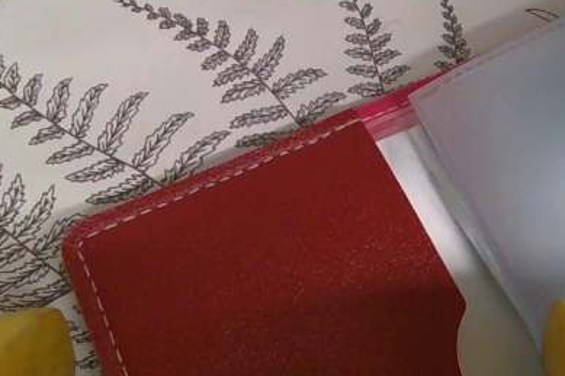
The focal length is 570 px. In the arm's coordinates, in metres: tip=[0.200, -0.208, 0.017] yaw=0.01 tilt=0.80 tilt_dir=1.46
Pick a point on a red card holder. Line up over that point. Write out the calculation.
Red card holder: pixel (273, 307)
Where the gripper would land: (307, 329)
Offset right in the picture ~ -0.005 m
Offset up in the picture ~ 0.004 m
Picture right, in the arm's axes = (cos(yaw), sin(yaw)) = (cos(0.01), sin(0.01)) = (1.000, 0.010)
Picture up, in the arm's axes = (-sin(yaw), cos(yaw)) = (-0.010, 1.000)
Move = offset right * picture right + offset up * picture up = -0.005 * (1.000, 0.010) + 0.004 * (-0.010, 1.000) = (-0.005, 0.004) m
New position = tip + move = (0.200, -0.208) + (-0.005, 0.004) = (0.195, -0.204) m
Length of the move = sqrt((-0.005)**2 + 0.004**2) = 0.006 m
Already lined up (within 0.02 m)? 0.006 < 0.02, so yes
